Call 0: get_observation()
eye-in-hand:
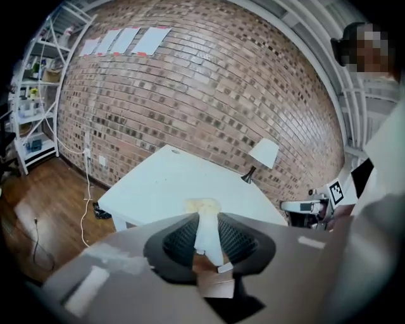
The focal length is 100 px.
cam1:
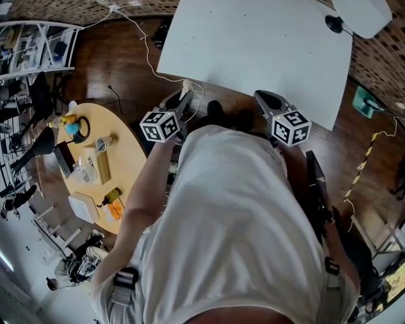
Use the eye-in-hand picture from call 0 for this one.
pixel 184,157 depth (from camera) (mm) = 612
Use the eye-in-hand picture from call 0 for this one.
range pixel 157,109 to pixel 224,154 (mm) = 619
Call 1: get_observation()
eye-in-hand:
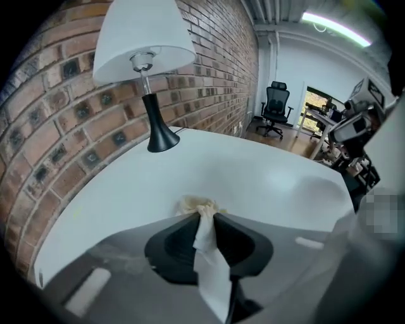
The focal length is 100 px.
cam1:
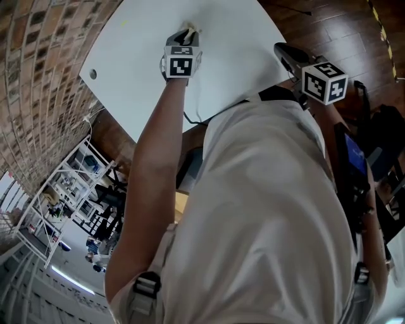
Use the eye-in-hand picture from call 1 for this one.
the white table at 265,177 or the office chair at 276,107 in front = white table
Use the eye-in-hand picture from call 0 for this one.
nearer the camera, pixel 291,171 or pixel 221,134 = pixel 221,134
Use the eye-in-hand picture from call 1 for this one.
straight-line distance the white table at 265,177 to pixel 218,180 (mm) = 85
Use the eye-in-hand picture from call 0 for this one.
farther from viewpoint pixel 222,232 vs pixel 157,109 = pixel 157,109
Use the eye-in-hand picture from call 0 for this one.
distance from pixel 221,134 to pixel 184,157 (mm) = 327
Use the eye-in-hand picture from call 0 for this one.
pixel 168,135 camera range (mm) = 670
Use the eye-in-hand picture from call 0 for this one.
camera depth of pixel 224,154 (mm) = 767
